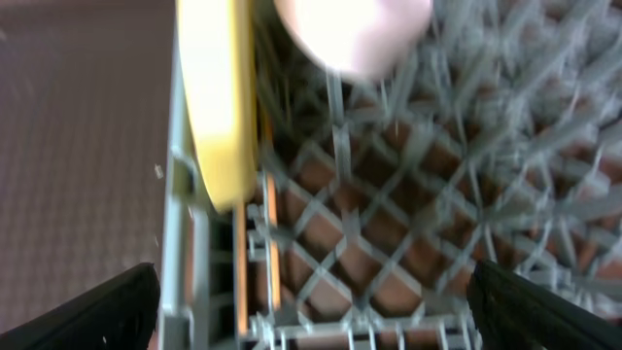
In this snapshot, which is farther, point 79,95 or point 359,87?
point 79,95

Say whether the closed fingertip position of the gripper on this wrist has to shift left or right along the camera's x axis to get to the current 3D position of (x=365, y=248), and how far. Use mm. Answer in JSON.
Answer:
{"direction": "right", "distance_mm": 48}

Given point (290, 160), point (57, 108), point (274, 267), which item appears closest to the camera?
point (274, 267)

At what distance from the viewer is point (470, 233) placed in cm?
24.9

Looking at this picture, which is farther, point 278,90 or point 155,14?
point 155,14

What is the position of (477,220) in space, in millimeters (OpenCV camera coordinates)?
(134, 37, 249)

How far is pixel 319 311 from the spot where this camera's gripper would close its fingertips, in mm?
181

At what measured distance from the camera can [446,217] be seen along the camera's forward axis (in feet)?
0.84

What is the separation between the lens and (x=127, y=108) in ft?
1.11

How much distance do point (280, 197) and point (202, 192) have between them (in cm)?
8.1

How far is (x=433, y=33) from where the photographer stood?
0.30 metres

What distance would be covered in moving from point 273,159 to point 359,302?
131 millimetres

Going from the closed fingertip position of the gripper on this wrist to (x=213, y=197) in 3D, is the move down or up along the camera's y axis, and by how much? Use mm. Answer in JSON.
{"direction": "up", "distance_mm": 22}

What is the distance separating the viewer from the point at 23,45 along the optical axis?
0.38m

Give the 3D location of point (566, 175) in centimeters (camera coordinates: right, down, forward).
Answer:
(20.8, 0.2, 25.1)

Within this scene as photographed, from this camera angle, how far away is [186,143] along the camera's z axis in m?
0.21

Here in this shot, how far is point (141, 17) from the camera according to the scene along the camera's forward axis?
14.59 inches

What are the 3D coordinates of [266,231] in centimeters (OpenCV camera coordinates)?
(-3.5, 4.9, 26.6)

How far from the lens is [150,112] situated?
1.091ft

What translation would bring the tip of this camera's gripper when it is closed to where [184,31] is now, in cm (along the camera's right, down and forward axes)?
(-4.5, -8.7, 2.0)

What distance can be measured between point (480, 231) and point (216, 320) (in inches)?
8.32

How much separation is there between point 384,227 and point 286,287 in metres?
0.10

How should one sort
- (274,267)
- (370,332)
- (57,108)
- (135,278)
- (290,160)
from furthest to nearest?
(57,108) > (290,160) > (274,267) > (370,332) > (135,278)

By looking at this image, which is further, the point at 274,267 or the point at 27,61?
the point at 27,61

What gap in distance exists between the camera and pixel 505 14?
292 mm

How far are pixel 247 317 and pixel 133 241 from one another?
0.13 meters

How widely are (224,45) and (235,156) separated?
0.05m
